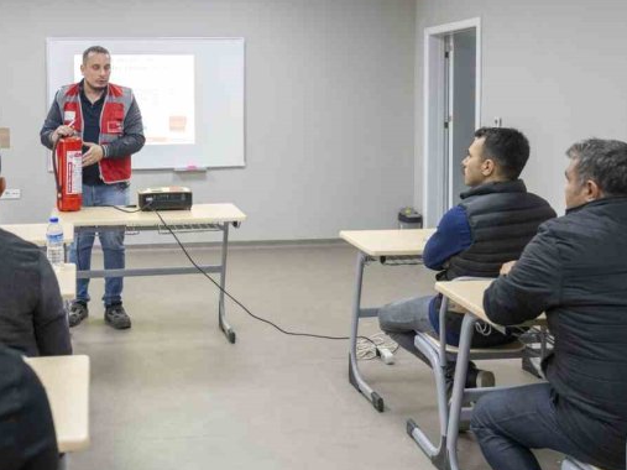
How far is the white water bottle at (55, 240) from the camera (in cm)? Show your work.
Endpoints: (54, 215), (56, 265)
Real size ~ 21.0 cm
Size in pixels = sqrt((56 - 54)**2 + (265 - 215)**2) = 50 px
Focal length ~ 970 px
Distance from the camera = focal length * real size / size in pixels = 970 * 21.0 / 50 = 407.4 cm
